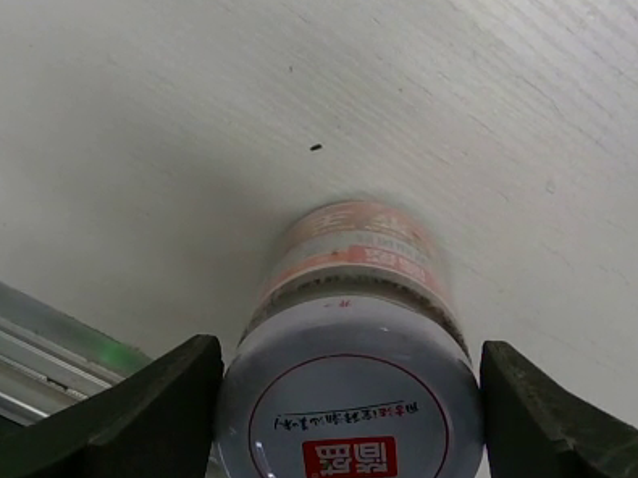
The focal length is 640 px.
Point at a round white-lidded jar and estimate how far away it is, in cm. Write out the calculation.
Position in the image: (349, 409)
Edges: (217, 416), (460, 342)
Apparent span = √((460 − 217)² + (416 − 342)²) = 254 px
Actual span ≈ 5.5 cm
Distance from the camera = focal length × actual span / apparent span = 640 × 5.5 / 254 = 13.9 cm
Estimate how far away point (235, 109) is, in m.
0.205
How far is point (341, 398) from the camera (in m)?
0.134
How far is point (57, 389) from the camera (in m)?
0.248
